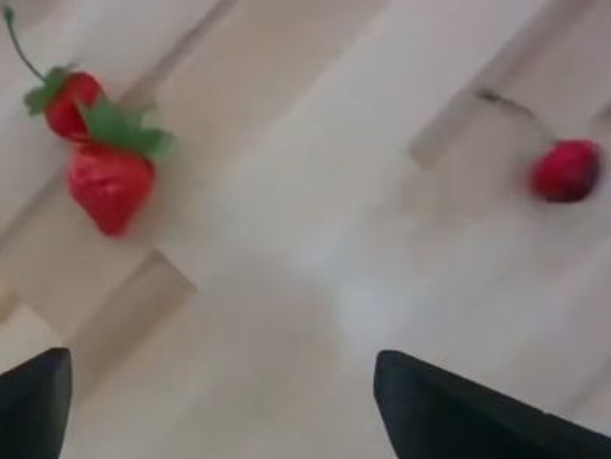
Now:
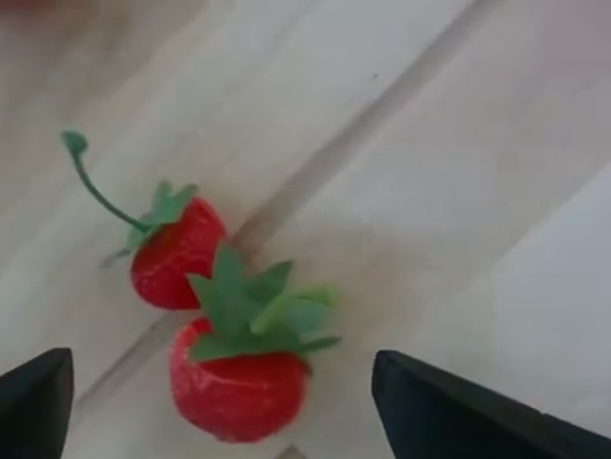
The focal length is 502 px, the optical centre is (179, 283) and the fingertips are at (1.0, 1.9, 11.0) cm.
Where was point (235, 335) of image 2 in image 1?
[103, 137]
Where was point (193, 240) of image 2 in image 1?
[81, 87]
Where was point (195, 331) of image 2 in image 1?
[83, 144]
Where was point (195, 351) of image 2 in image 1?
[81, 154]
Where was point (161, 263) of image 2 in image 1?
[61, 101]
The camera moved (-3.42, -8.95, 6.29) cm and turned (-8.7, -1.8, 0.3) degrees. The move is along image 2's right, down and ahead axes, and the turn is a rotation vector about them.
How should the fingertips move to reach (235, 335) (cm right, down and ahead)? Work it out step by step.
In image 1: (103, 137)
Lens distortion: small
With the camera's turn undone = (103, 137) rotated by (8.7, 1.8, -0.3) degrees = (114, 51)
Parallax in y = 51 − 335 = -284 px
Pixels from centre = 51 − 283 = -232 px
Depth = (focal length × move down − pixels from centre × move ahead) / parallax = (502 × (-8.95) − (-232) × 6.29) / (-284) = (-4492.9 − (-1459.28)) / (-284) = -3033.62 / (-284) = 10.7 cm
Right of the camera = (x − centre x) × depth / focal length = (235 − 179) × 10.7 / 502 = 1.2 cm
Down from the camera = (y − centre y) × depth / focal length = (335 − 283) × 10.7 / 502 = 1.1 cm
From the fingertips = (right, down, depth) − fingertips = (1.2, 1.1, 10.7) − (1.0, 1.9, 11.0) = (0.2, -0.8, -0.3) cm
Is that point where the fingertips would close? yes
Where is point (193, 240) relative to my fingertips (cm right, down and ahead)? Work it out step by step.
In image 1: (81, 87)
Lens distortion: small
With the camera's turn undone = (81, 87) rotated by (8.7, 1.8, -0.3) degrees = (89, -5)
Parallax in y = -5 − 240 = -245 px
Pixels from centre = -5 − 283 = -288 px
Depth = (focal length × move down − pixels from centre × move ahead) / parallax = (502 × (-8.95) − (-288) × 6.29) / (-245) = (-4492.9 − (-1811.52)) / (-245) = -2681.38 / (-245) = 10.9 cm
Right of the camera = (x − centre x) × depth / focal length = (193 − 179) × 10.9 / 502 = 0.3 cm
Down from the camera = (y − centre y) × depth / focal length = (240 − 283) × 10.9 / 502 = -0.9 cm
From the fingertips = (right, down, depth) − fingertips = (0.3, -0.9, 10.9) − (1.0, 1.9, 11.0) = (-0.7, -2.8, -0.1) cm
Is that point where the fingertips would close? no
